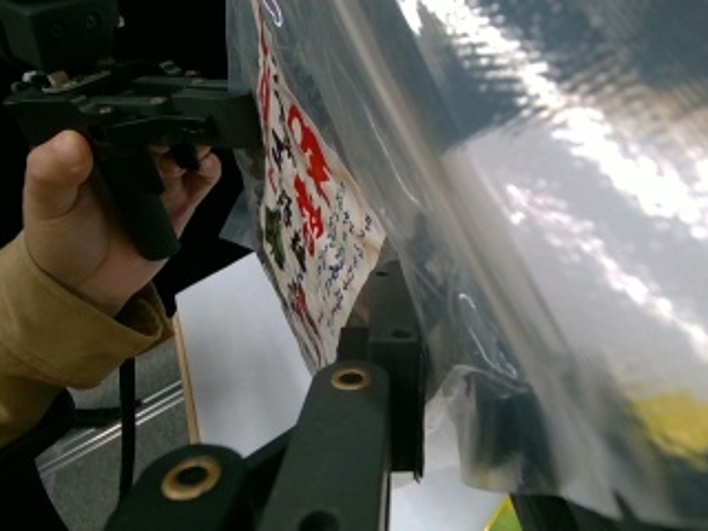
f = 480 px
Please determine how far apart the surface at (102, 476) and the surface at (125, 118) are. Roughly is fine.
approximately 131 cm

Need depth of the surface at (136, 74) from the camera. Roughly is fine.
approximately 26 cm

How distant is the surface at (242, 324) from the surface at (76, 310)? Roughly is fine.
approximately 16 cm

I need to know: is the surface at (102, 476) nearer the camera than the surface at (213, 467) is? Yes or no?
no

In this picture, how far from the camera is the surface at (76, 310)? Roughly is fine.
approximately 29 cm

